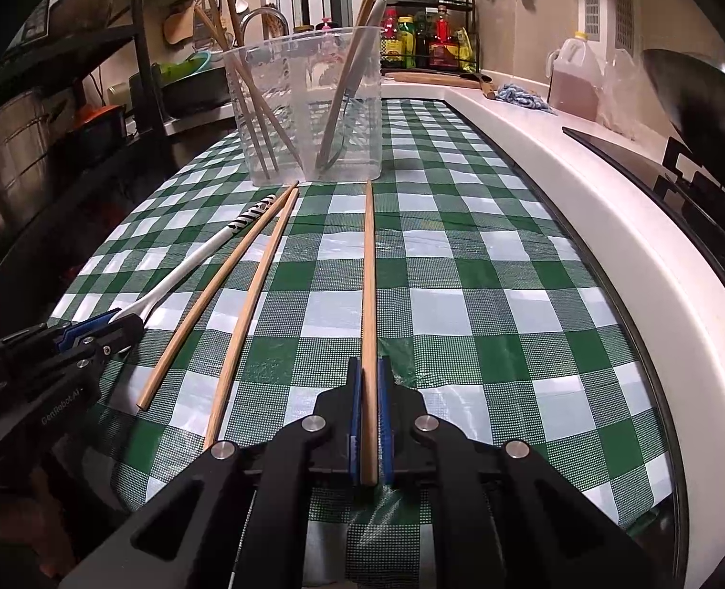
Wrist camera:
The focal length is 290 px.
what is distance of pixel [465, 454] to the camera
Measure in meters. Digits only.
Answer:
0.065
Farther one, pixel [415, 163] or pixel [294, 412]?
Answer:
pixel [415, 163]
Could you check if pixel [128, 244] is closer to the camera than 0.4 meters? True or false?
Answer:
True.
